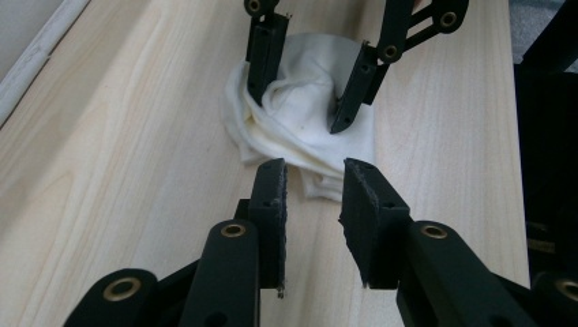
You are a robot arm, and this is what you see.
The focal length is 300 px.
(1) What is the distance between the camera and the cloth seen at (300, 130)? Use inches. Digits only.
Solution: 5.4
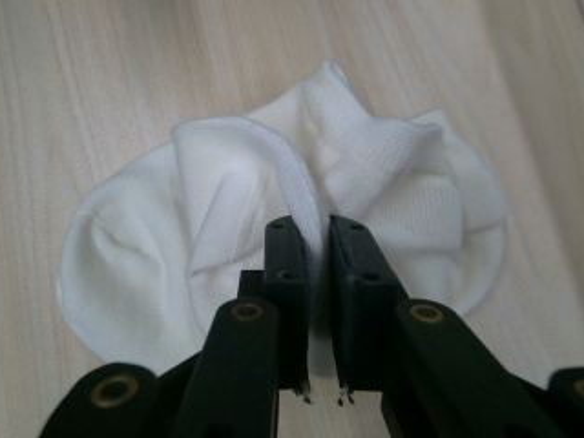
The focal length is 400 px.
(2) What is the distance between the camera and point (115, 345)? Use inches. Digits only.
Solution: 5.3
